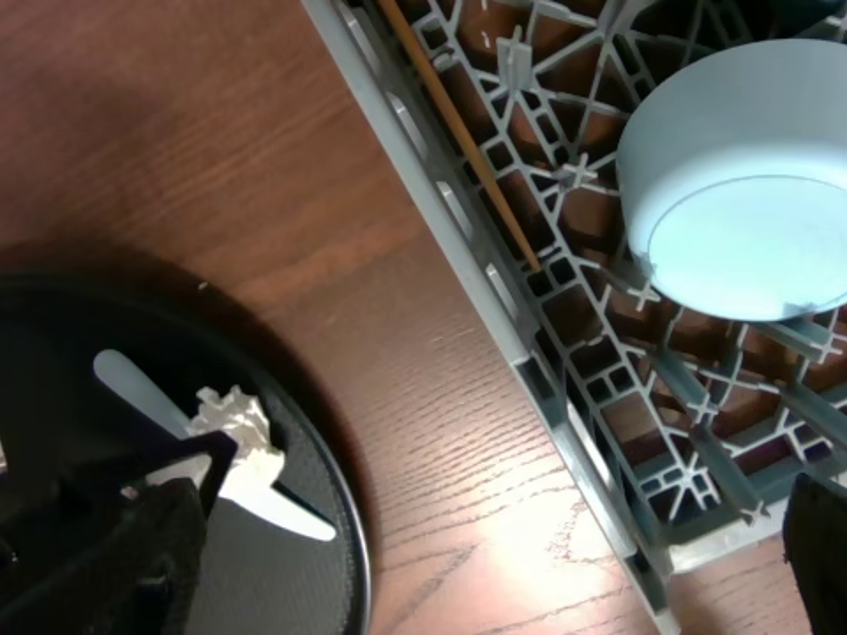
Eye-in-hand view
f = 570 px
[request] Which half of the photo should I crop off to remove the white bowl at (x=775, y=143), left or right?
[reply] right
[request] Sorting the image centre and the white bowl at (x=775, y=143) by x ascending, which comes first, the centre or the object?
[reply] the centre
[request] If you stood behind the camera looking the way it points, which hand would be on the side of the pebbled round black tray at (x=27, y=327): left or right?
[reply] left
